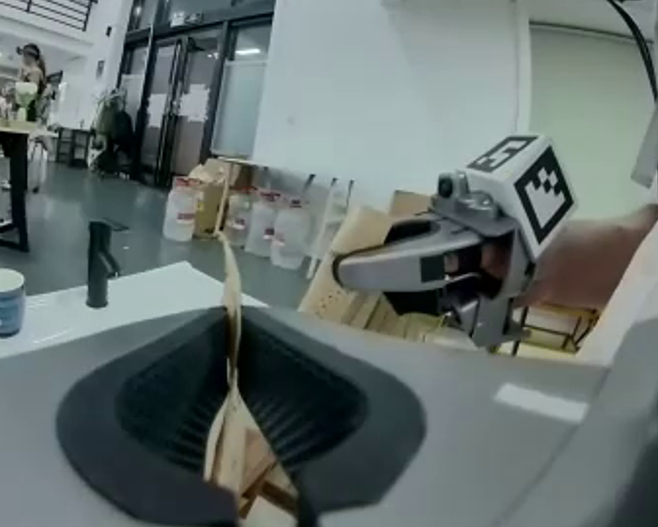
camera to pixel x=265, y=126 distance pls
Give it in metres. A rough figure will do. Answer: Its depth is about 2.76m.
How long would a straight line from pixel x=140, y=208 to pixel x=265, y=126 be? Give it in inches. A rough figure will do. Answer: The distance is about 65in.
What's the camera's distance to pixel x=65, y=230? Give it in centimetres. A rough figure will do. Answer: It's roughly 165cm from the lens.
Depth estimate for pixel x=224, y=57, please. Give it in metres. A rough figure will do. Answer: 3.01m from the camera.
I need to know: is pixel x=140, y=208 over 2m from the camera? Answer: Yes
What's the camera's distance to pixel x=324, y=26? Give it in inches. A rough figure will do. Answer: Around 91in.
